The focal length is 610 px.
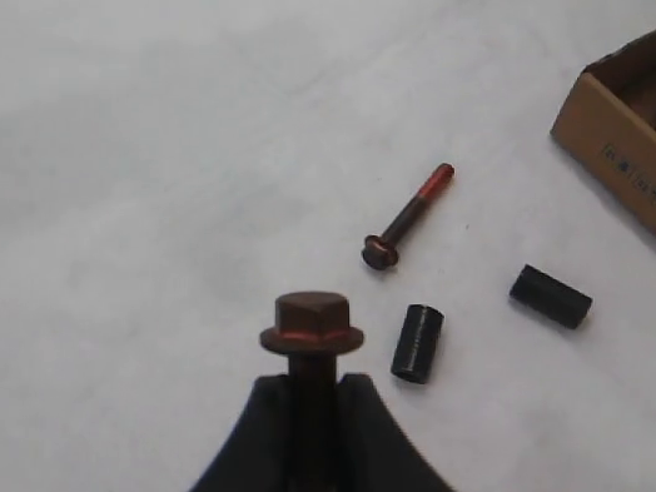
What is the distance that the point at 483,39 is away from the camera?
34.2 centimetres

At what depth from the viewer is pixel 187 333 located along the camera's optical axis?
11.48 inches

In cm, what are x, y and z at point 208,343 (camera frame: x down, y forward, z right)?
(4.6, 28.9, -5.6)

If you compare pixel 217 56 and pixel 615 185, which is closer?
pixel 615 185

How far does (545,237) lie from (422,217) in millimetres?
58

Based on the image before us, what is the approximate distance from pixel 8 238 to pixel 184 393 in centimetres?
12.5

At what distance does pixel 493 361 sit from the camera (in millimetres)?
282

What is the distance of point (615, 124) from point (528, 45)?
0.259 ft

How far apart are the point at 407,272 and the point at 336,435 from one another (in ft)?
0.652

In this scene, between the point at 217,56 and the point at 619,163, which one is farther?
the point at 217,56

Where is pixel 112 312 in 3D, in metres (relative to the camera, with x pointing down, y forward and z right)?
(0.032, 0.297, -0.104)

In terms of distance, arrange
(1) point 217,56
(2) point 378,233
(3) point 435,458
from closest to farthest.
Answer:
1. (3) point 435,458
2. (2) point 378,233
3. (1) point 217,56

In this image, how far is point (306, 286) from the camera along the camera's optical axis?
11.72 inches

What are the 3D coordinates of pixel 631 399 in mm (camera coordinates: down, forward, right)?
(66, 274, 130)

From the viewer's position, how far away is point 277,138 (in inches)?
12.90

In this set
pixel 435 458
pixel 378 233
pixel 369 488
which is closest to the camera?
pixel 369 488

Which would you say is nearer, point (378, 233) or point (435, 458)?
point (435, 458)

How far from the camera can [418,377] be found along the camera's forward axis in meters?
0.269

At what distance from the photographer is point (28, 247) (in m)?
0.310

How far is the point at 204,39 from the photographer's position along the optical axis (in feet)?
1.168

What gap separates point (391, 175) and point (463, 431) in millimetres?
127

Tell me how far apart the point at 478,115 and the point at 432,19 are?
6.6 cm

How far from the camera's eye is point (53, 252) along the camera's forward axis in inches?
12.16
